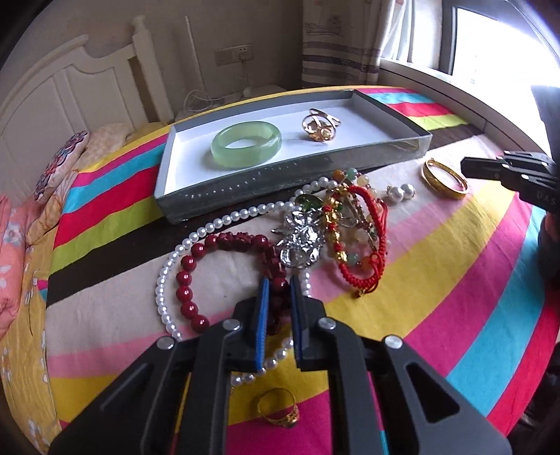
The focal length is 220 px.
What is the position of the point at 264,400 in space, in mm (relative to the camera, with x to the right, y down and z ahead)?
(-8, 92, 90)

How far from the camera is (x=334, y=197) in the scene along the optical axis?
146 millimetres

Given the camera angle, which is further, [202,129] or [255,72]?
[255,72]

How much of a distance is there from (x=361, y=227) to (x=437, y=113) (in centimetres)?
42.8

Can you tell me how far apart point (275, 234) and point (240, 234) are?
2.5 centimetres

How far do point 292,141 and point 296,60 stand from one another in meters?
0.996

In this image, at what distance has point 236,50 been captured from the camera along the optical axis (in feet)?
2.395

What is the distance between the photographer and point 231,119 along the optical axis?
0.271m

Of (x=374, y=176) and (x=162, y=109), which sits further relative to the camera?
(x=162, y=109)

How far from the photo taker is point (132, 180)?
0.230 meters

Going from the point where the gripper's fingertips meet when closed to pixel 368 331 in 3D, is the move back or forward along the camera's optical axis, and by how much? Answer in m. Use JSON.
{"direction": "back", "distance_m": 0.022}

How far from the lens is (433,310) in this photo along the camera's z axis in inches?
4.25

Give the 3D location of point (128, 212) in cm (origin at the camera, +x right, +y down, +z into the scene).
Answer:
(-16.3, -1.9, 19.1)

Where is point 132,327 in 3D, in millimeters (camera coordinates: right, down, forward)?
(-106, 70, 117)

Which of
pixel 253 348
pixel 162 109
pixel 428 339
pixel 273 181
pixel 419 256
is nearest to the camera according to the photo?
pixel 253 348

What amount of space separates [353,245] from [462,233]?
0.379 feet

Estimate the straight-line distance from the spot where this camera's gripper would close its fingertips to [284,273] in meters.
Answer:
0.009

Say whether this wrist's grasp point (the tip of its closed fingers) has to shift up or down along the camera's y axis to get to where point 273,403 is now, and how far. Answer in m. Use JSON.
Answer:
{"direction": "down", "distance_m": 0.058}

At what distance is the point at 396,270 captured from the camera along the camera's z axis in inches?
5.12

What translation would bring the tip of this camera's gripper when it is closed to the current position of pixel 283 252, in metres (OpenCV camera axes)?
(0.003, -0.021, 0.006)

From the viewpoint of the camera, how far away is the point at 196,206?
164 millimetres

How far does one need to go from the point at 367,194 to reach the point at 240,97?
2.938ft

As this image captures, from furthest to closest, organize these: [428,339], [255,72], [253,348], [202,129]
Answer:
1. [255,72]
2. [202,129]
3. [428,339]
4. [253,348]

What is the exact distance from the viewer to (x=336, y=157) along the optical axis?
17.1 centimetres

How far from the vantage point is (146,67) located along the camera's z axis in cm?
58.5

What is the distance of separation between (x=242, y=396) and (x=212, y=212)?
13.9cm
